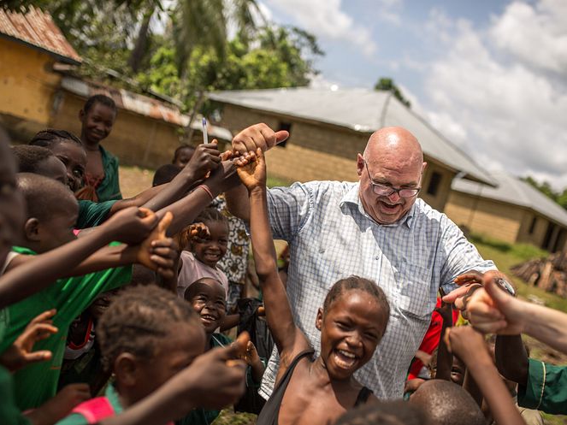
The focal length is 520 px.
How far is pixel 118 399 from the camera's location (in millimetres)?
1682

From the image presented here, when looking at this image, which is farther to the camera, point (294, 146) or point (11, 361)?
point (294, 146)

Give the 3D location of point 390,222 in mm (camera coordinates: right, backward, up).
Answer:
(587, -2820, -56)

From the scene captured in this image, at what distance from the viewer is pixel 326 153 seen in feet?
66.8

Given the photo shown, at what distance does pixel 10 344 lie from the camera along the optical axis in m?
1.72

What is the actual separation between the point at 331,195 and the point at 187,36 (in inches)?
737

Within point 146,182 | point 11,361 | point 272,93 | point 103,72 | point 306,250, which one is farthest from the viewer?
point 272,93

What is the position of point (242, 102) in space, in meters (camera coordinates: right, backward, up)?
(-1.79, -22.56, 4.83)

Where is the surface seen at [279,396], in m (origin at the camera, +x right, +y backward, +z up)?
(-0.02, -2.19, -0.78)

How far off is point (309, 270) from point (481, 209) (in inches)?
1101

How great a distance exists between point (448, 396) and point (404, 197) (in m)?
1.07

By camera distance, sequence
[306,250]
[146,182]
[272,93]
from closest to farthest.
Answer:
[306,250], [146,182], [272,93]

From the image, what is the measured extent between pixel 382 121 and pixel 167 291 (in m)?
17.9

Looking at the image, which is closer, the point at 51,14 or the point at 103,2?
the point at 51,14

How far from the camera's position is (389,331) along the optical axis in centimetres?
257

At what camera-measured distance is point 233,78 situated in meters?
26.4

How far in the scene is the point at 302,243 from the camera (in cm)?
278

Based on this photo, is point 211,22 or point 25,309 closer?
point 25,309

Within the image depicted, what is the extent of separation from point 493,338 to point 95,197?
3.09 meters

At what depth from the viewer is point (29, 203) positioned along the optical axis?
193cm

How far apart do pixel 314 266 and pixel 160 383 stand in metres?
1.22

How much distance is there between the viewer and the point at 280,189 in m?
2.75

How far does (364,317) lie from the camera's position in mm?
2159
